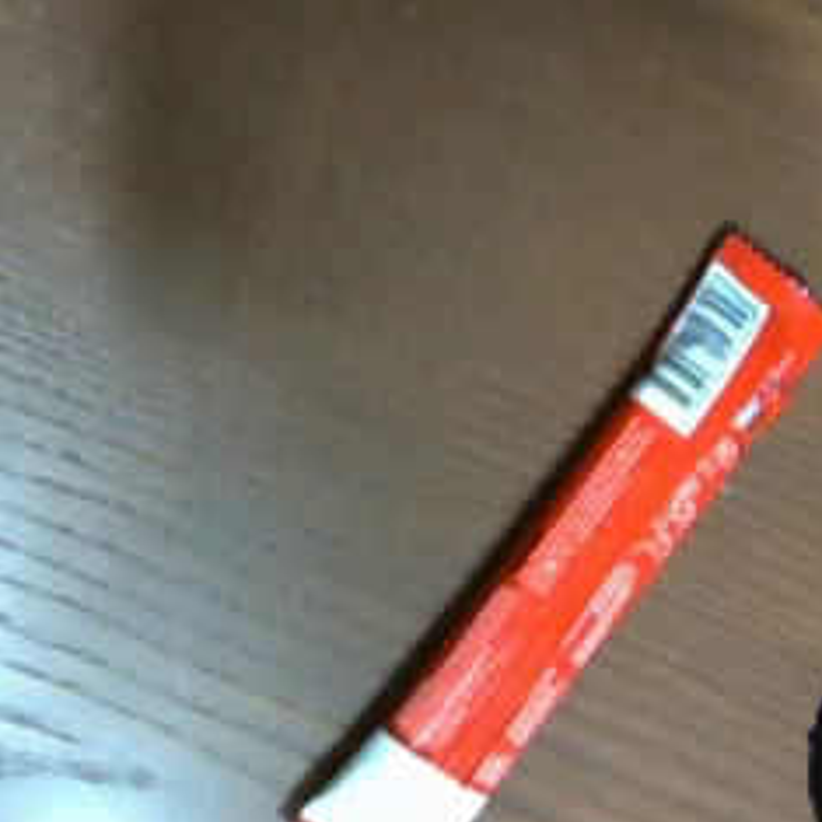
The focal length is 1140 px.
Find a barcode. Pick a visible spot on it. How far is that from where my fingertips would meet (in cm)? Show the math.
Where the fingertips would meet: pixel (329, 723), depth: about 9.5 cm
Barcode: pixel (725, 316), depth: about 22.9 cm
Forward = object depth - fingertip depth = 22.9 - 9.5 = 13.4 cm
Right of the fingertips: about 7.9 cm
Down from the fingertips: about -3.5 cm
Straight-line distance = sqrt(forward^2 + right^2 + down^2) = sqrt(13.4^2 + 7.9^2 + (-3.5)^2) = 15.9 cm
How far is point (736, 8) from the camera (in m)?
0.230
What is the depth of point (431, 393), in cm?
23.0
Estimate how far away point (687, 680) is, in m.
0.246
